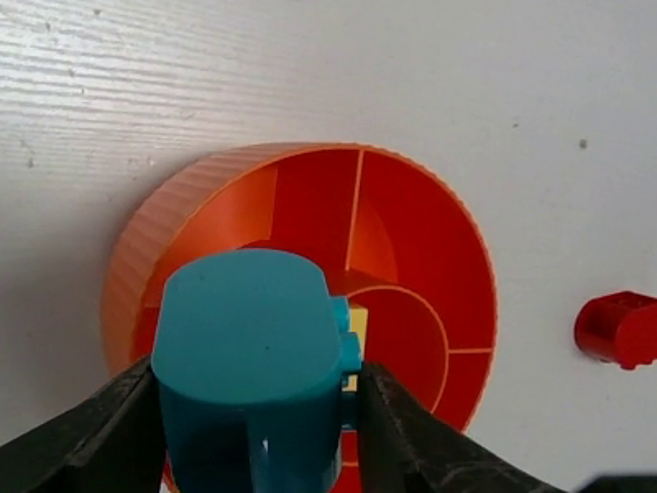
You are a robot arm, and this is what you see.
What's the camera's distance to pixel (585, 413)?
448 millimeters or so.

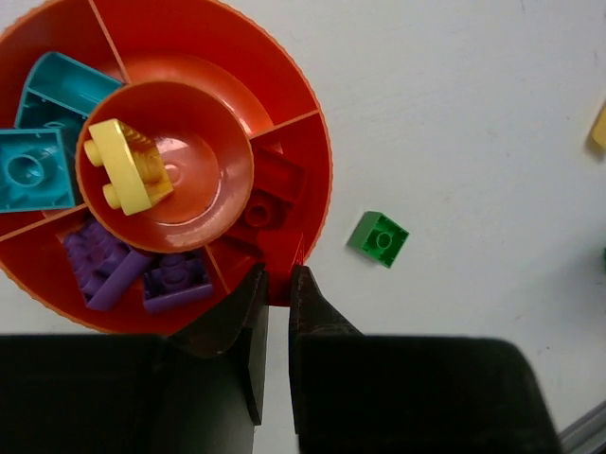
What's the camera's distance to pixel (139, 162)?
138 millimeters or so.

